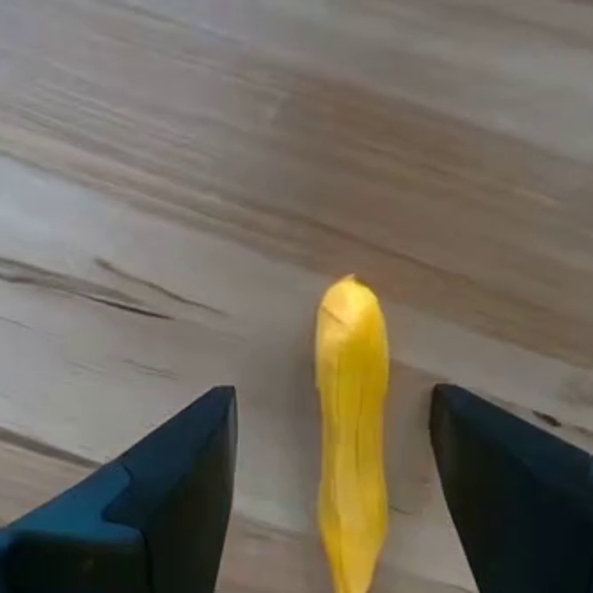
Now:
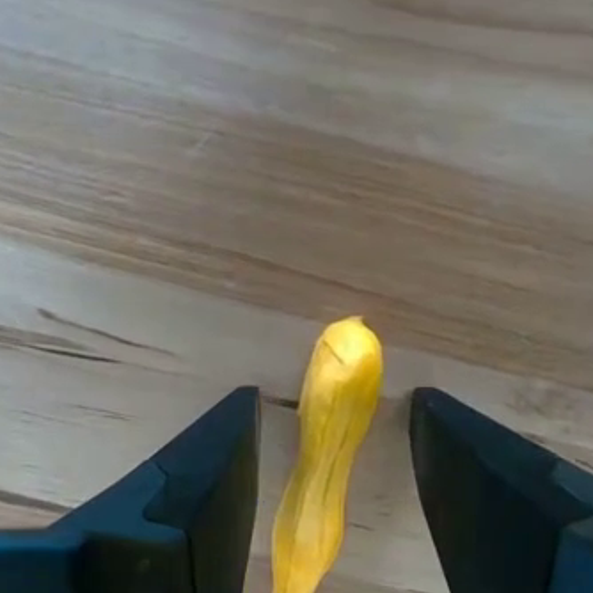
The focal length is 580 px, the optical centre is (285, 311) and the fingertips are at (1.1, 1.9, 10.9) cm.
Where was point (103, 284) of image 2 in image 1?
[165, 238]
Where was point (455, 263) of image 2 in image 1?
[522, 243]
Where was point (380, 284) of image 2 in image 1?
[444, 260]
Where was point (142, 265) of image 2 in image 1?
[205, 221]
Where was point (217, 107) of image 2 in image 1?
[301, 68]
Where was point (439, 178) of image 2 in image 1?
[515, 155]
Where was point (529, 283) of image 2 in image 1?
out of view
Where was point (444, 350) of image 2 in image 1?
[502, 333]
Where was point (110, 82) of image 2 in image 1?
[199, 36]
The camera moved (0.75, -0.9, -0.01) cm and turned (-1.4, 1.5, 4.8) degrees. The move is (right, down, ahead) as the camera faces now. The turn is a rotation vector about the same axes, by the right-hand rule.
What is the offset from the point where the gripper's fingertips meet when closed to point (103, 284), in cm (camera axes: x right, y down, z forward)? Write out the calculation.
Same point in image 1: (165, 238)
Lens distortion: small
Without the rotation = (165, 238) rotated by (1.4, -1.5, -4.8) degrees = (142, 234)
Shift in y = 234 - 284 = -50 px
Pixels from centre = 234 - 311 = -77 px
Depth = (focal length * move down - pixels from centre * move ahead) / shift = (580 * (-0.9) - (-77) * (-0.01)) / (-50) = (-522 - 0.77) / (-50) = -522.77 / (-50) = 10.5 cm
Right of the camera = (x - centre x) * depth / focal length = (103 - 285) * 10.5 / 580 = -3.3 cm
Down from the camera = (y - centre y) * depth / focal length = (284 - 311) * 10.5 / 580 = -0.5 cm
Offset = (right, down, depth) - fingertips = (-3.3, -0.5, 10.5) - (1.1, 1.9, 10.9) = (-4.4, -2.4, -0.4) cm
Between the fingers? no
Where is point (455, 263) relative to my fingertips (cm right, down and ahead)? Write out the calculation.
Same point in image 1: (522, 243)
Lens distortion: small
Without the rotation = (522, 243) rotated by (1.4, -1.5, -4.8) degrees = (498, 211)
Shift in y = 211 - 263 = -52 px
Pixels from centre = 211 - 311 = -100 px
Depth = (focal length * move down - pixels from centre * move ahead) / shift = (580 * (-0.9) - (-100) * (-0.01)) / (-52) = (-522 - 1) / (-52) = -523 / (-52) = 10.1 cm
Right of the camera = (x - centre x) * depth / focal length = (455 - 285) * 10.1 / 580 = 3.0 cm
Down from the camera = (y - centre y) * depth / focal length = (263 - 311) * 10.1 / 580 = -0.8 cm
Offset = (right, down, depth) - fingertips = (3.0, -0.8, 10.1) - (1.1, 1.9, 10.9) = (1.9, -2.7, -0.8) cm
Between the fingers? no
